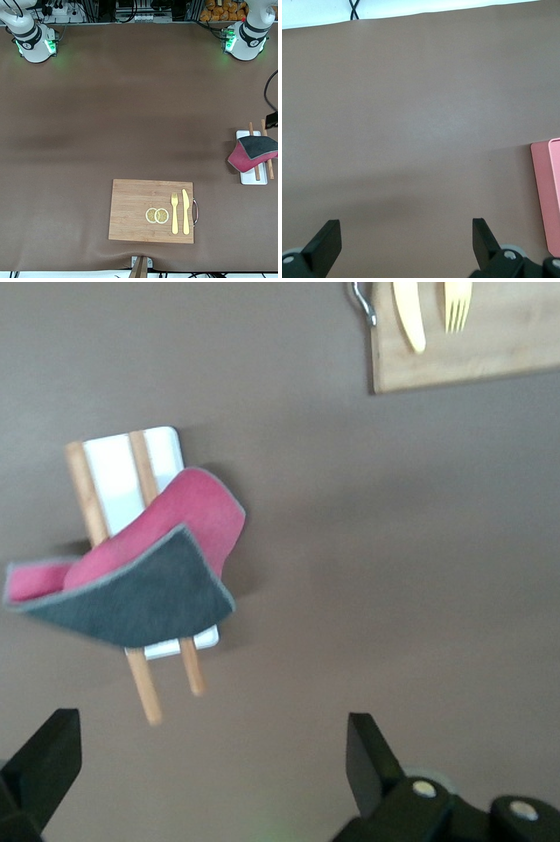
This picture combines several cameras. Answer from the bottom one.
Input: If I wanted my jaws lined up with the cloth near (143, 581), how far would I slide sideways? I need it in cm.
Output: left by 7.0 centimetres
